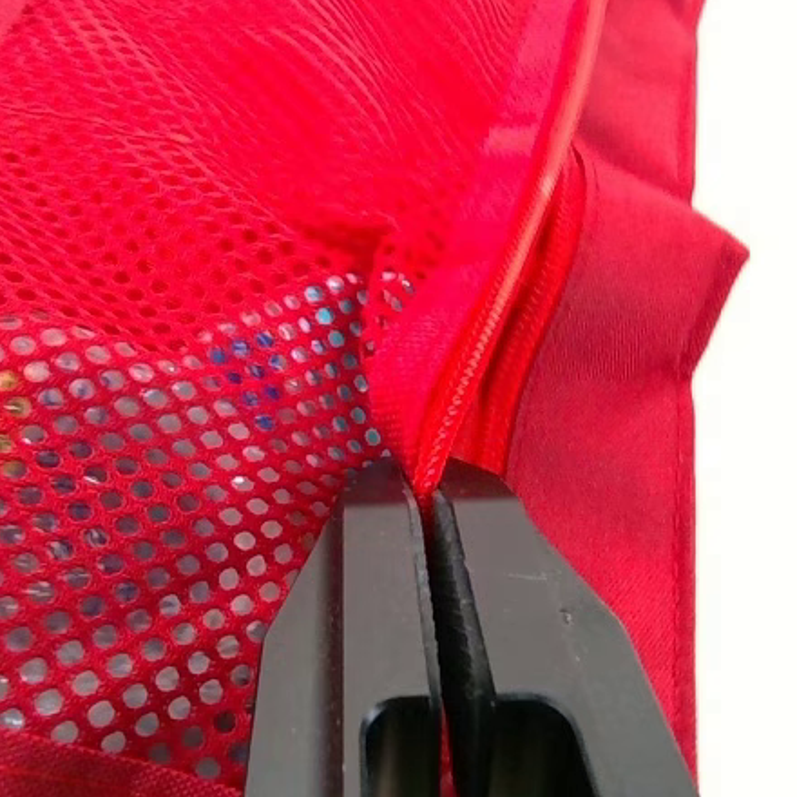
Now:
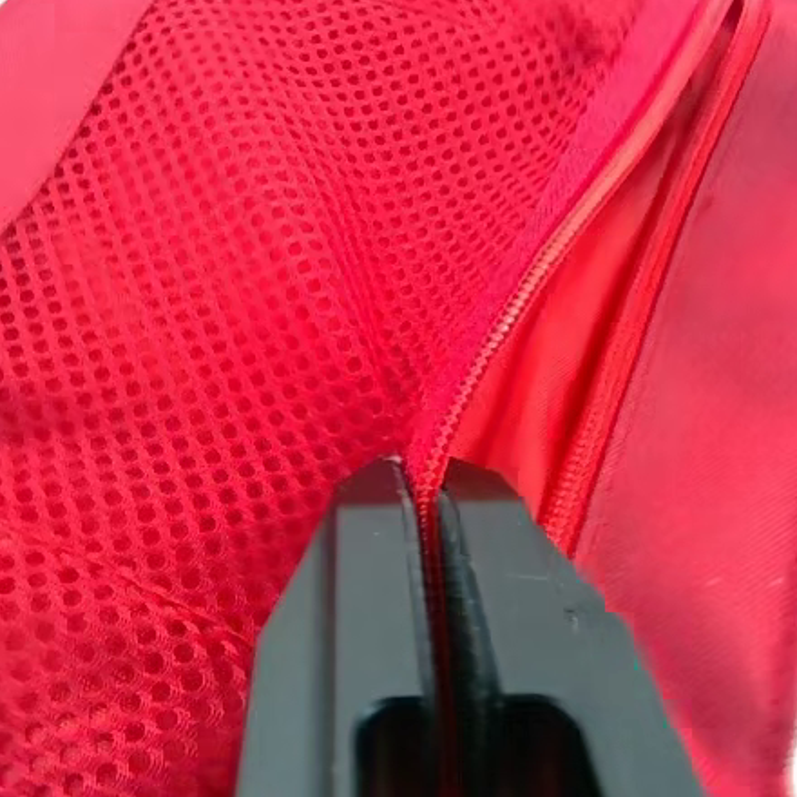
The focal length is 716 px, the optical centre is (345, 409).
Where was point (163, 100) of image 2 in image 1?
out of view
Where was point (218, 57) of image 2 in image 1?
out of view
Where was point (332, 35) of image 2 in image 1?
out of view
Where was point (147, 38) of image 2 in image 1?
out of view
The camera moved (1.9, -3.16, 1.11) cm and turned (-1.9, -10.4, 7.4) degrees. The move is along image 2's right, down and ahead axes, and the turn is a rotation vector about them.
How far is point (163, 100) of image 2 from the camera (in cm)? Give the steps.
Match in image 1: out of view, so can't triangulate
Depth by eye ≈ 13.1 cm
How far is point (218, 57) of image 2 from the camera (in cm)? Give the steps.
Match in image 1: out of view, so can't triangulate
Depth by eye ≈ 13.4 cm
